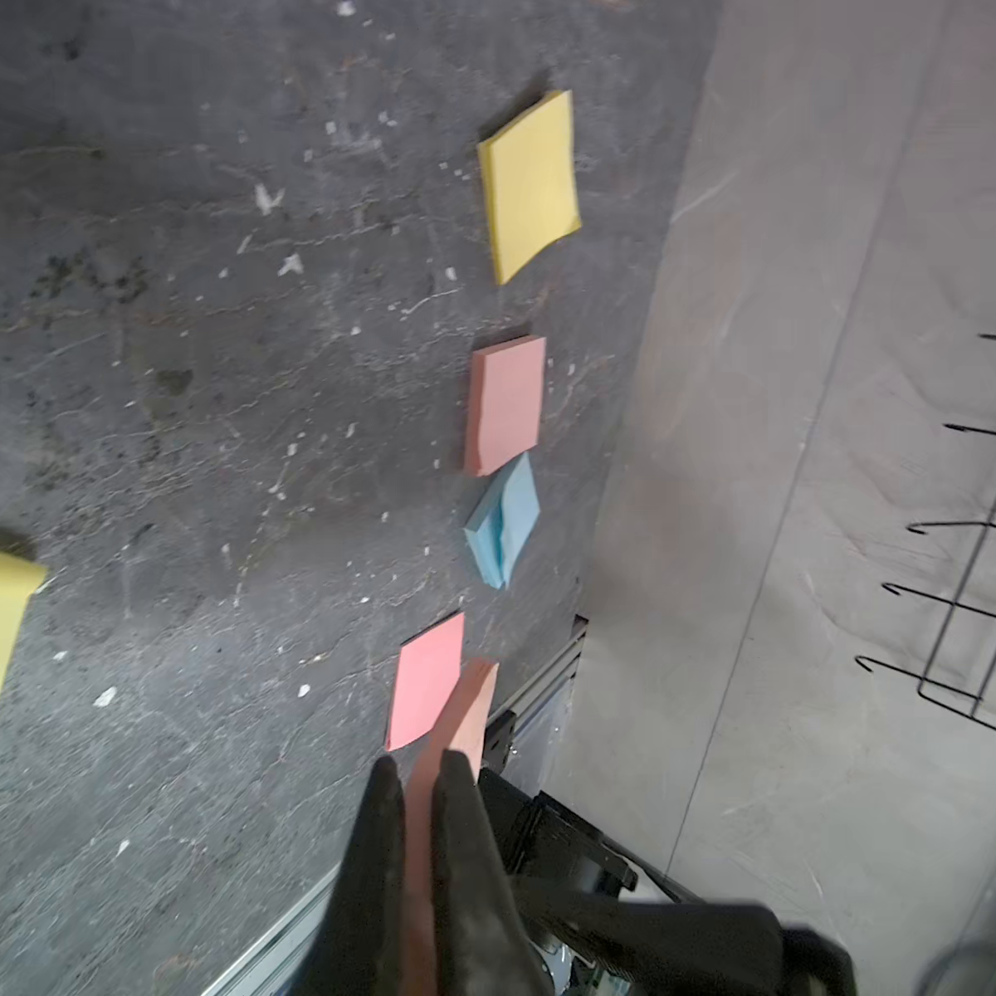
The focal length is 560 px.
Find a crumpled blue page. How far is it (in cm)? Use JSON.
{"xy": [504, 521], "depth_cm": 41.0}
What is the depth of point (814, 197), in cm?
56.1
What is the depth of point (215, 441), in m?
0.210
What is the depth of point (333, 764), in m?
0.337
